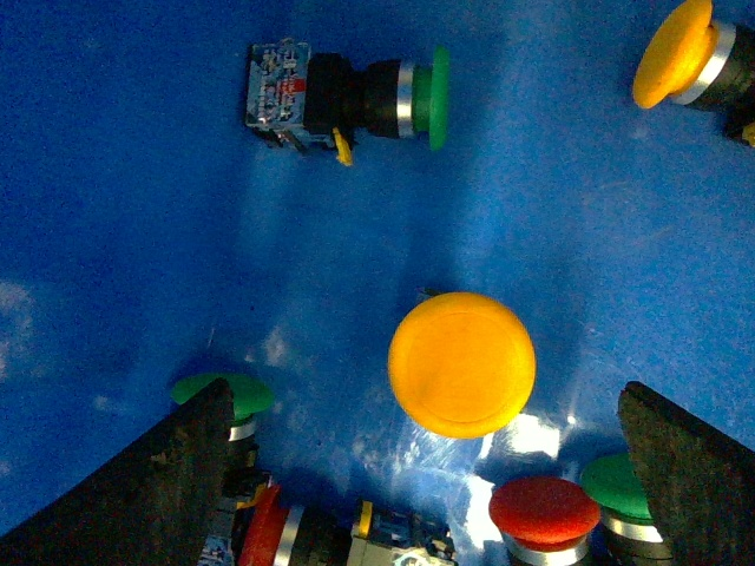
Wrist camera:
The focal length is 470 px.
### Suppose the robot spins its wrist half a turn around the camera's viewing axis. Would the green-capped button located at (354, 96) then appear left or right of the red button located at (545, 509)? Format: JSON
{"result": "right"}

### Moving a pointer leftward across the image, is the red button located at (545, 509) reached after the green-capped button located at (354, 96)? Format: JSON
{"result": "no"}

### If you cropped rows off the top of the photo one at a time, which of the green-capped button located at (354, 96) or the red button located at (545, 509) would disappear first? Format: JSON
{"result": "the green-capped button"}

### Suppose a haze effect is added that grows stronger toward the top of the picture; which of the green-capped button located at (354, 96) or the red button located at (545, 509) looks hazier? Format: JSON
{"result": "the green-capped button"}

